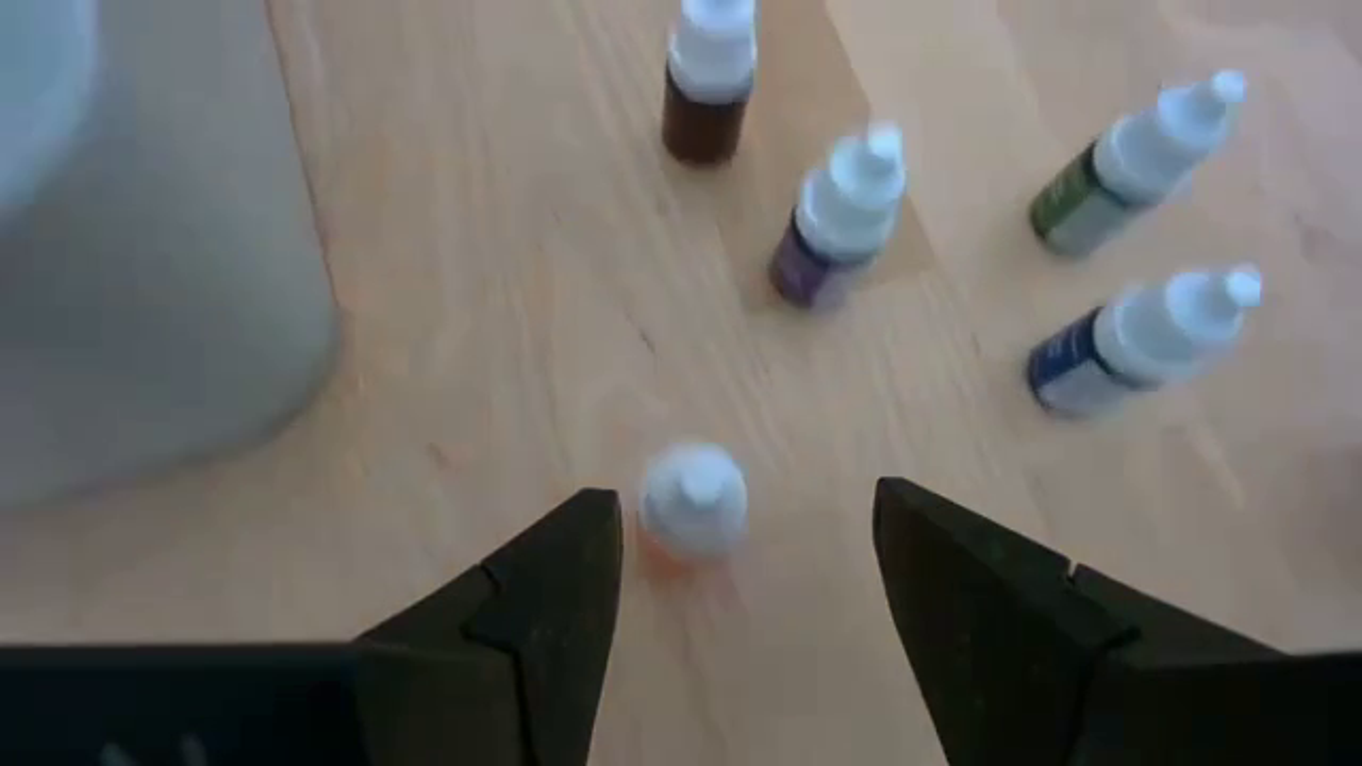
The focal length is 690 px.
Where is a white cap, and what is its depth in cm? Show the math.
Location: (854, 190)
Edges: (808, 176), (898, 202)
Size in pixels = √((898 - 808)² + (202 - 176)²) = 94 px
Real size ≈ 1.7 cm
Distance = focal length × real size / size in pixels = 690 × 1.7 / 94 = 12.5 cm
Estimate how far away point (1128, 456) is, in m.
0.145
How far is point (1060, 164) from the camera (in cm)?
16.8
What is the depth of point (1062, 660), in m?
0.062
